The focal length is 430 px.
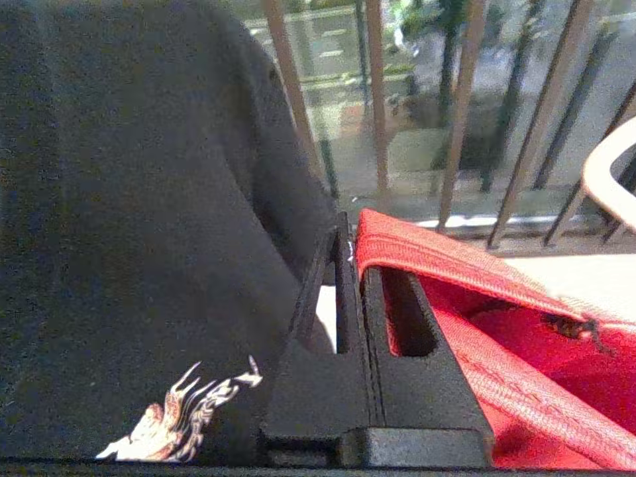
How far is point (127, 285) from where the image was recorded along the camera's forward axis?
0.215 metres

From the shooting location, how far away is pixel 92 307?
200 millimetres

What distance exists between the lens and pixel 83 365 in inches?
7.79

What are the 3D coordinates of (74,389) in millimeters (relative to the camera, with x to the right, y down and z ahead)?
(-111, 69, 193)

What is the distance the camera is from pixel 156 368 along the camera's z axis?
0.778 feet

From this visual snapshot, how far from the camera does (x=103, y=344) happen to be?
0.207 m

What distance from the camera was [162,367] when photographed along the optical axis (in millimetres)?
242

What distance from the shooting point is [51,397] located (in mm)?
184

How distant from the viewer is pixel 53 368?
0.185 meters

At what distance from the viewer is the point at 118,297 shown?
212 millimetres
